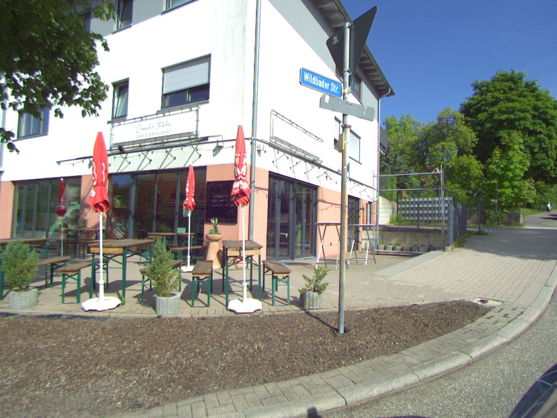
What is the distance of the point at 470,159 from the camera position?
80.5ft

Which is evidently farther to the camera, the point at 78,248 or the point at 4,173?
the point at 4,173

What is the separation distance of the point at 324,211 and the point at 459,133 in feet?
56.0

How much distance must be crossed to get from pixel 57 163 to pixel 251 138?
7982mm

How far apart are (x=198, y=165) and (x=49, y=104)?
3.52 m

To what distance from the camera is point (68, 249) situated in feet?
37.5

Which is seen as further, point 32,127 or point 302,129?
point 32,127

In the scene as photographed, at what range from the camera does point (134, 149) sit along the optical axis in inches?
356

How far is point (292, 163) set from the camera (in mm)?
10908

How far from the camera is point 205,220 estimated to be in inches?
352

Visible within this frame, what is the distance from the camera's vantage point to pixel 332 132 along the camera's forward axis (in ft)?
45.6

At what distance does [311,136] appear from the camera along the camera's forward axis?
12.1 m

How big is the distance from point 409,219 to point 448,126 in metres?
6.76

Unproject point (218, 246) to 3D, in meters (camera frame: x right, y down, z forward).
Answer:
(-1.41, 0.84, 8.32)

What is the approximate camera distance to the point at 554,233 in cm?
1552

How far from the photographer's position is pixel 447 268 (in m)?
7.79

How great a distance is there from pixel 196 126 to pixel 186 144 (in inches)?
50.5

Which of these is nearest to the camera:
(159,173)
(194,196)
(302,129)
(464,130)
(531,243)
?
(194,196)

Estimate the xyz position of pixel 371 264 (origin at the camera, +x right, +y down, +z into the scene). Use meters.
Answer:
(2.52, 1.47, 9.90)

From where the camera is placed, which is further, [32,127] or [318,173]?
[32,127]

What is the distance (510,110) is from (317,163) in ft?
73.5

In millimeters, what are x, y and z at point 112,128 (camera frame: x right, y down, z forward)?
(-5273, -2463, 11030)

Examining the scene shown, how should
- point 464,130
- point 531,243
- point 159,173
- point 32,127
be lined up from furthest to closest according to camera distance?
1. point 464,130
2. point 32,127
3. point 531,243
4. point 159,173
